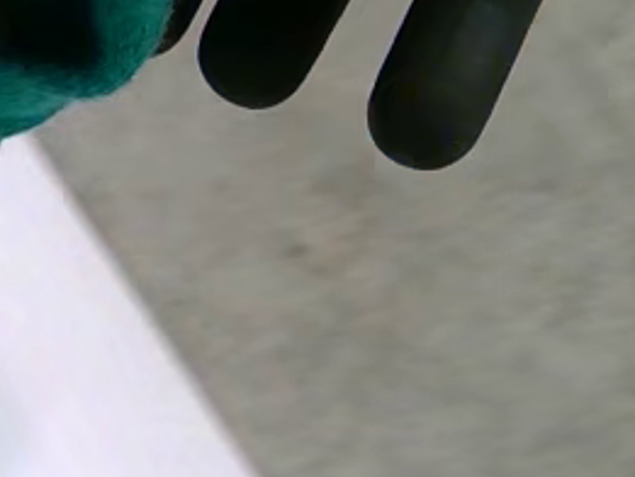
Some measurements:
Question: I'd like the distance from the camera to the spot at pixel column 220, row 358. In inches, please.
Answer: 25.0 inches

Question: Is the camera closer to the spot at pixel column 244, row 86 than to the spot at pixel column 122, row 468? (yes/no)
Answer: yes

Question: How far back from the lens is the spot at pixel column 616, row 220 in inches?
Answer: 22.7 inches

